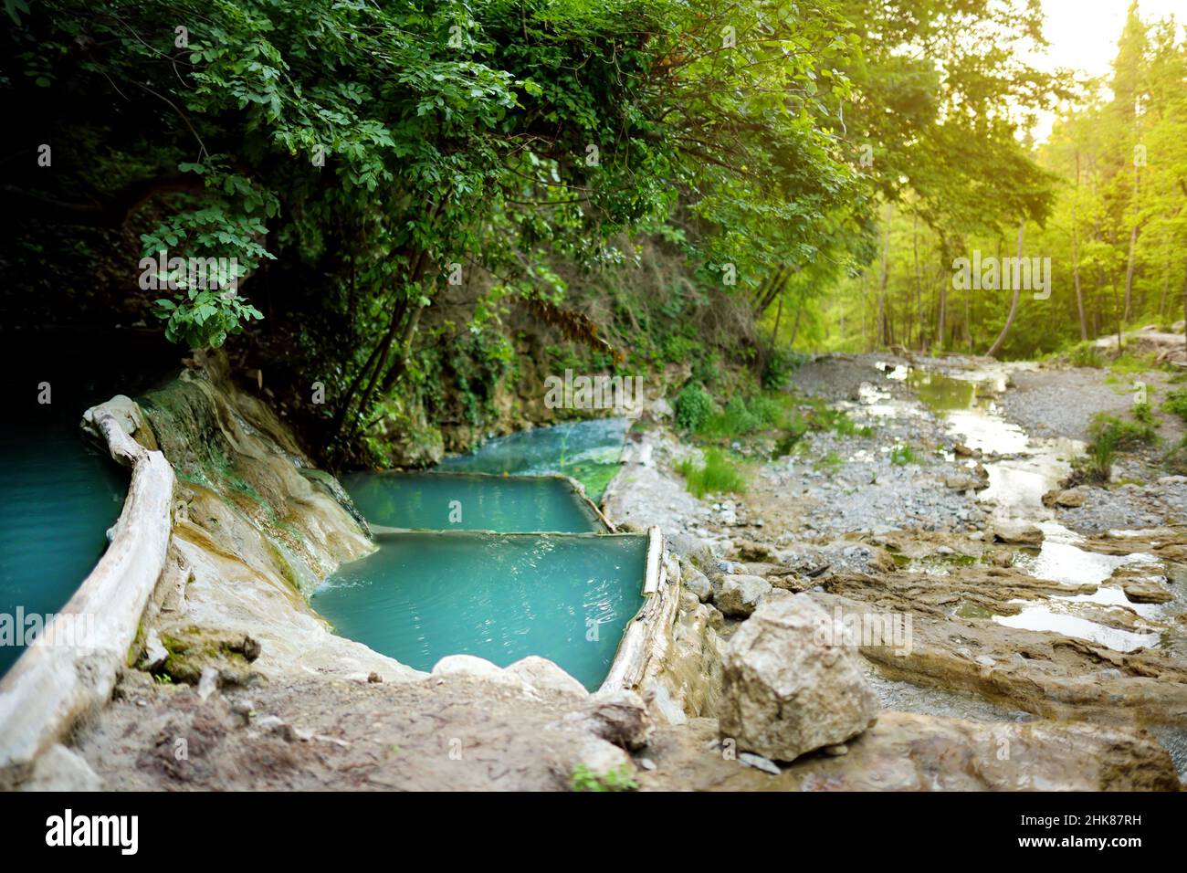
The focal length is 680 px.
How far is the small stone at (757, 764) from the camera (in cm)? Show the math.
Edge pixels: (738, 755), (781, 770)
Physical size ≈ 19.9 cm
Apparent size = √((781 − 738)² + (770 − 755)²) = 46 px
Distance = focal length × physical size ÷ apparent size = 680 × 19.9 ÷ 46 = 294.2 cm
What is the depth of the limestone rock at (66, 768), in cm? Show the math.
Edge pixels: (19, 789), (103, 789)
Physical size ≈ 28.3 cm
Apparent size = 103 − 19 = 84 px
Distance = focal length × physical size ÷ apparent size = 680 × 28.3 ÷ 84 = 229.1 cm
